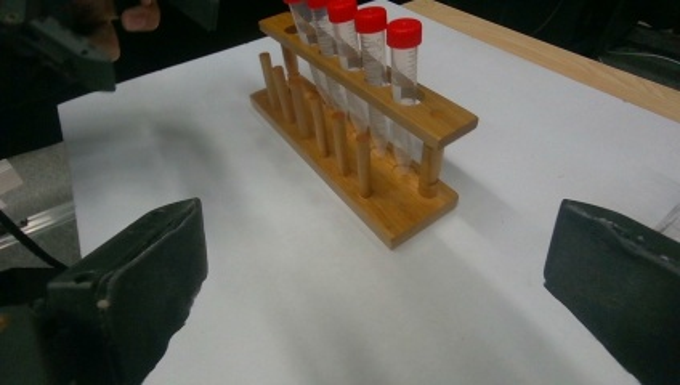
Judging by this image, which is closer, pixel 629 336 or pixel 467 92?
pixel 629 336

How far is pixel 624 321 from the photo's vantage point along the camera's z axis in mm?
66

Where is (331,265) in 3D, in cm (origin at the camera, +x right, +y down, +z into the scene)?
(-0.6, 5.2, 24.9)

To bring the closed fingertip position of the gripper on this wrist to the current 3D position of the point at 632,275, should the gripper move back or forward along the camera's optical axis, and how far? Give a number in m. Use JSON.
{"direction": "back", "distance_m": 0.049}

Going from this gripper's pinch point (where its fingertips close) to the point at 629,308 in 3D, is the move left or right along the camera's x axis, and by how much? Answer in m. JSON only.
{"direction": "right", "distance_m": 0.046}

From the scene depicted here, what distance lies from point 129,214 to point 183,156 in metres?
0.077

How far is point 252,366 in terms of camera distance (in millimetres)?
206

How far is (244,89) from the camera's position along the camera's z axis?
423 mm

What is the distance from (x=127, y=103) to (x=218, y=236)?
0.261 metres

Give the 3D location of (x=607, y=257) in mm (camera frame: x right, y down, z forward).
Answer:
(53, 13, 68)

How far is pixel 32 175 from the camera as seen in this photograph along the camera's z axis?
1352mm

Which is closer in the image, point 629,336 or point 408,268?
point 629,336

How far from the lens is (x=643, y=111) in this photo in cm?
33.8

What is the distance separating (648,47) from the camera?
159.1 centimetres

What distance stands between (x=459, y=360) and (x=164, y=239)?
18.9 centimetres

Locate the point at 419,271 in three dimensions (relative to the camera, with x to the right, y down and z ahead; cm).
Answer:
(5.5, 5.5, 24.1)

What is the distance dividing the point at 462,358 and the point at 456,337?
1.2cm

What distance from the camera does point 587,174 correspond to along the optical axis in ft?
0.950

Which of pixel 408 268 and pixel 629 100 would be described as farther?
pixel 629 100

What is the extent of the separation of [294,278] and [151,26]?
0.210 meters

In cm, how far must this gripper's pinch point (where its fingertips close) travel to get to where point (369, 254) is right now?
14.7

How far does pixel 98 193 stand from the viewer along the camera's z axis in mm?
316

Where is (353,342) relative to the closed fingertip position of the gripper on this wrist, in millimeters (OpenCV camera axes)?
(0, 85, 99)

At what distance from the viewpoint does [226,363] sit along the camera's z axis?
0.208m

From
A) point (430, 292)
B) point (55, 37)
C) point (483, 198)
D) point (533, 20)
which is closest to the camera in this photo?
point (55, 37)

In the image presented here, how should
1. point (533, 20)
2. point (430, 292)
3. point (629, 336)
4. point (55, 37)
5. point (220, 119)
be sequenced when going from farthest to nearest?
point (533, 20)
point (220, 119)
point (430, 292)
point (55, 37)
point (629, 336)

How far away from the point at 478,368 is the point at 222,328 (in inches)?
6.19
